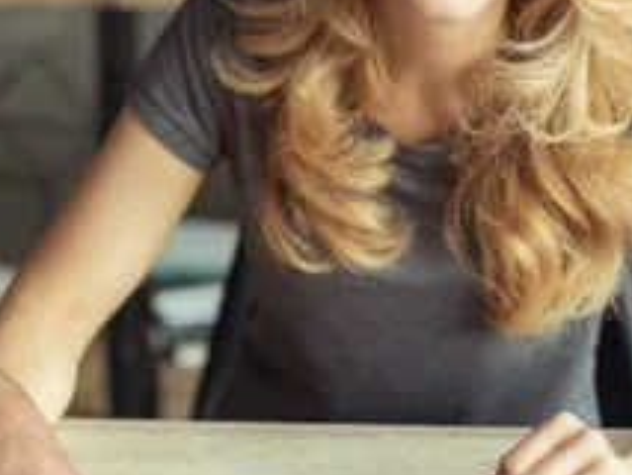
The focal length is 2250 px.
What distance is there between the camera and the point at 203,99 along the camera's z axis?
6.24 feet

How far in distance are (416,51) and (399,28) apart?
0.08 feet

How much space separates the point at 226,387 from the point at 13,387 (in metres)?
0.49

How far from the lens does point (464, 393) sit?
1.99 metres

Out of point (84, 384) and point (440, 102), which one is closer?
point (440, 102)

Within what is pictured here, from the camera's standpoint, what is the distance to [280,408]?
6.77ft

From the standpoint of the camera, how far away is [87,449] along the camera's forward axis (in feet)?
5.46

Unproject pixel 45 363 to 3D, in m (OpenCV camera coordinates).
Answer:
(-0.22, 0.10, 1.79)

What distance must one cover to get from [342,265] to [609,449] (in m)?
0.45

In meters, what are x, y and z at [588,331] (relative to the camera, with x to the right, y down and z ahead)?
(0.24, 0.08, 1.99)

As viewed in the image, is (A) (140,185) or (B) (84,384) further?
(B) (84,384)

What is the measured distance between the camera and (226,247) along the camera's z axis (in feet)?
11.1

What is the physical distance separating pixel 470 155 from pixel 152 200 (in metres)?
0.27

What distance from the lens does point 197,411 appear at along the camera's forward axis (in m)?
2.06

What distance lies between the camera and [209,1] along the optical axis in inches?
76.2

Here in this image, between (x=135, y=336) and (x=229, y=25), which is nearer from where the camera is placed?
(x=229, y=25)

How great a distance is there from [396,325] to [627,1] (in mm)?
357

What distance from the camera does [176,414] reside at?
128 inches

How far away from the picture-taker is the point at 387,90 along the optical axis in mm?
1881

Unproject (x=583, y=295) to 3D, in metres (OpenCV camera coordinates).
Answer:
(0.22, 0.05, 1.89)

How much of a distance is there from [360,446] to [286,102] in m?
0.33

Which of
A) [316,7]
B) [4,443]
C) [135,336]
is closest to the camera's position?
[4,443]

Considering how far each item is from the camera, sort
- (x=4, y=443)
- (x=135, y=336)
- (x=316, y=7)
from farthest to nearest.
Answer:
(x=135, y=336) → (x=316, y=7) → (x=4, y=443)
